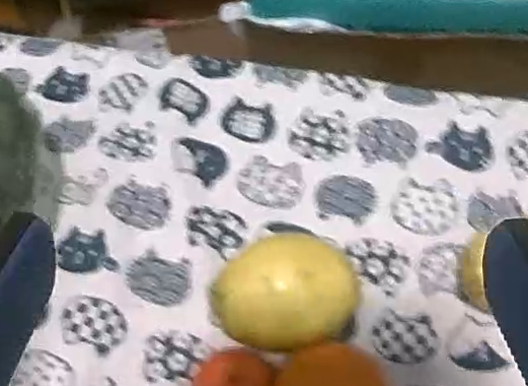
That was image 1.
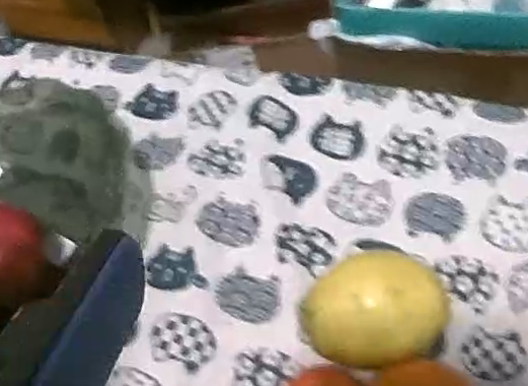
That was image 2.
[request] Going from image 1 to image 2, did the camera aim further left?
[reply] yes
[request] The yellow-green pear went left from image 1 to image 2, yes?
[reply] no
